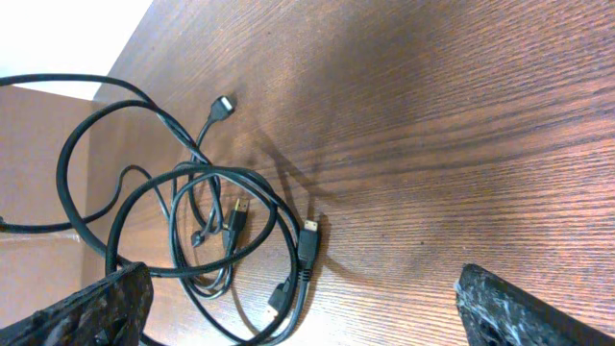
Which way is the small plug connector located at (223,109) from the gripper, left or right?
left
How far is the small plug connector located at (223,109) beyond where the jaws currently end, along the gripper axis?
26.0 centimetres
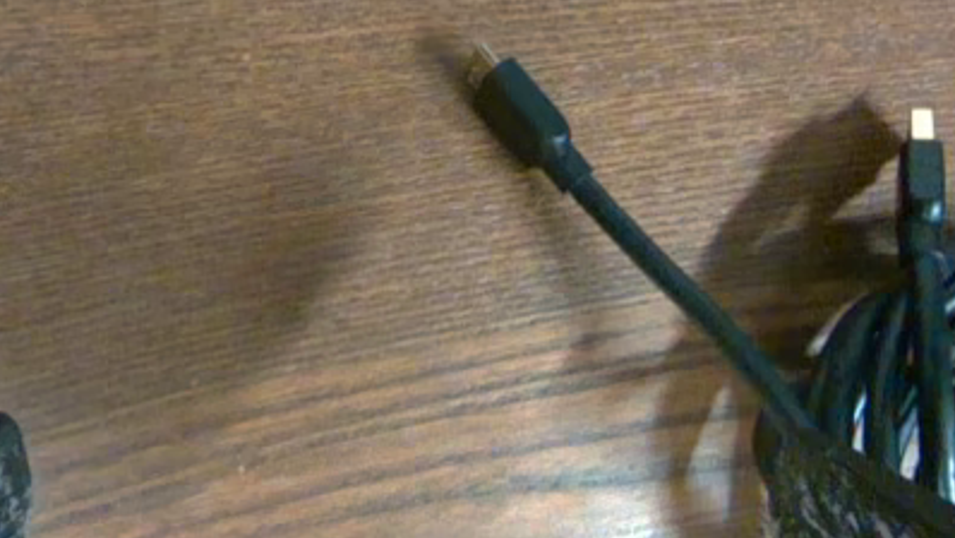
Which way is the small plug connector located at (524,118) from the gripper, left or right?
right
How far is the small plug connector located at (524,118) beyond where the jaws currently end, along the gripper axis?
7.6 centimetres
